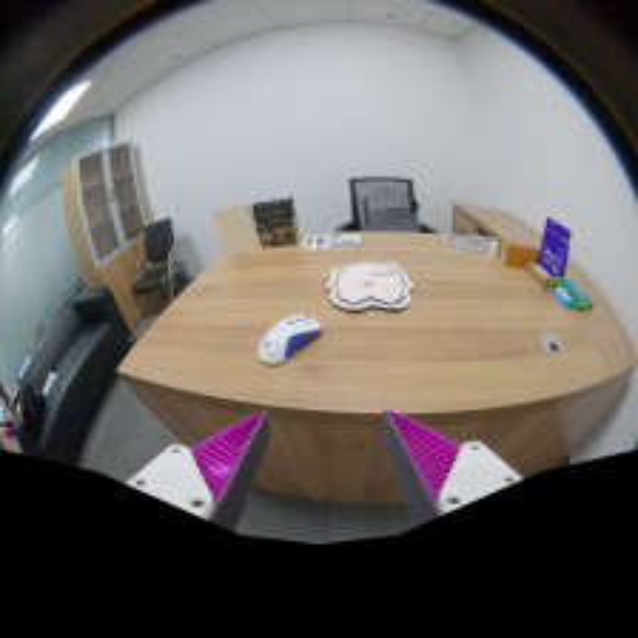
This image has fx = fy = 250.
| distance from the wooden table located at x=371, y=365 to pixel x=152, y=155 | 270.5 cm |
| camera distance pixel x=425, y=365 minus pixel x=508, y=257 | -17.6 cm |
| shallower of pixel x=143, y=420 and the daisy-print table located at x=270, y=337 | No daisy-print table in this image |
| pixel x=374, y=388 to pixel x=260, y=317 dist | 21.7 cm |
